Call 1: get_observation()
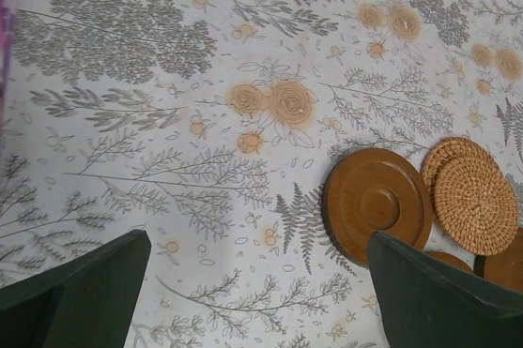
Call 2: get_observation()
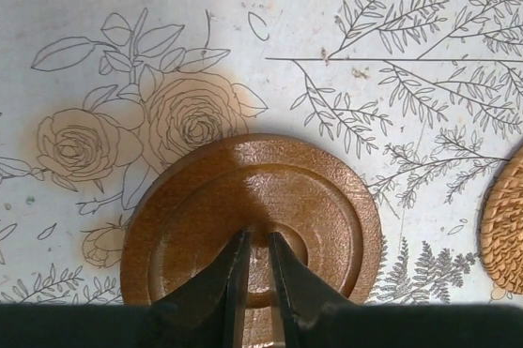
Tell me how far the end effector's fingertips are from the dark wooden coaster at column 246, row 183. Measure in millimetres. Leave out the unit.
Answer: 25
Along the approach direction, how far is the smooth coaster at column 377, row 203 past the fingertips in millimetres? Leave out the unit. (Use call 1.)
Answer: 119
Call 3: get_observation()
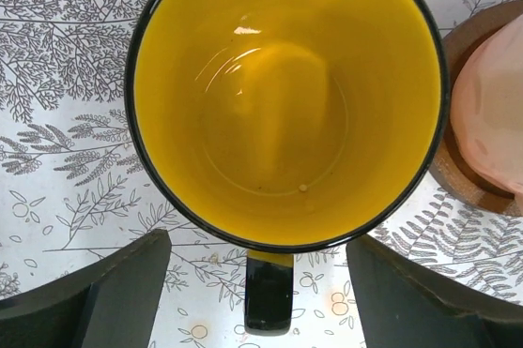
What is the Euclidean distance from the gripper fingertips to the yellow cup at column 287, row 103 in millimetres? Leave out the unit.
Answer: 64
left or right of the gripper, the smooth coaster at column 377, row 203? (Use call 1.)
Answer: right
